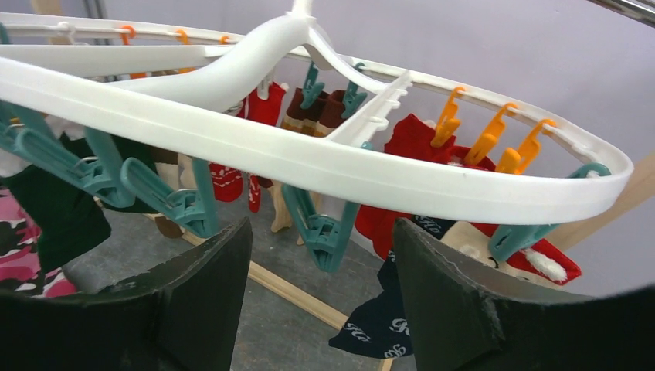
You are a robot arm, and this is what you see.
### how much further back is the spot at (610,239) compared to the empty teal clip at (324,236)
12.4 inches.

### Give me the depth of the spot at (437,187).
4.3 inches.

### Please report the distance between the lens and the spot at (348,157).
4.3 inches.

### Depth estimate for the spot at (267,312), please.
22.6 inches.

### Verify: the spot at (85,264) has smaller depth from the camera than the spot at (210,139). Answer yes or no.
No.

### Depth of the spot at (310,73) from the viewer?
16.4 inches.

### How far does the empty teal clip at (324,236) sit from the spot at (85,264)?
22.2 inches.

